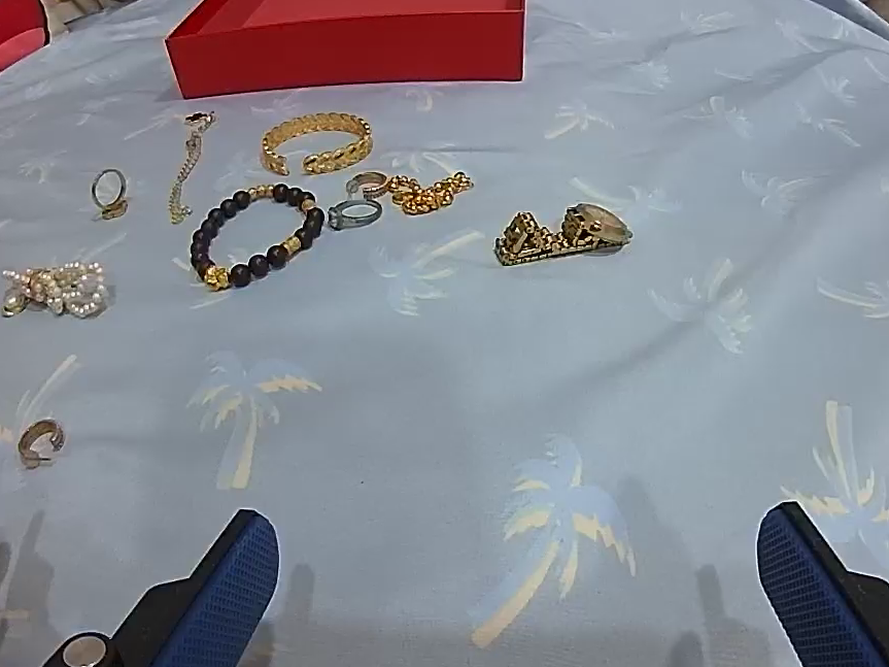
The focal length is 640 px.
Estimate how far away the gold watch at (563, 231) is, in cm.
25.1
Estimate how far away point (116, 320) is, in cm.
20.9
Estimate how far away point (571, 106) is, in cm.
35.1
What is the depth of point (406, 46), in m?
0.359
